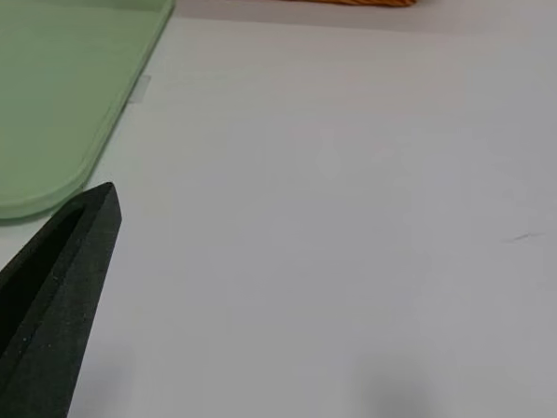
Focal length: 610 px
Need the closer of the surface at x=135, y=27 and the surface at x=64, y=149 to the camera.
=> That would be the surface at x=64, y=149.
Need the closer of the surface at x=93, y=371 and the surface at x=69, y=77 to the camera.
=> That would be the surface at x=93, y=371.
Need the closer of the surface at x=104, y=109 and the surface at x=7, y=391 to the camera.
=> That would be the surface at x=7, y=391.
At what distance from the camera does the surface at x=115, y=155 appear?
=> The camera is 29.3 centimeters from the surface at x=115, y=155.
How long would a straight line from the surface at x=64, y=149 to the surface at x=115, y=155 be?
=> They're about 2.4 centimeters apart.
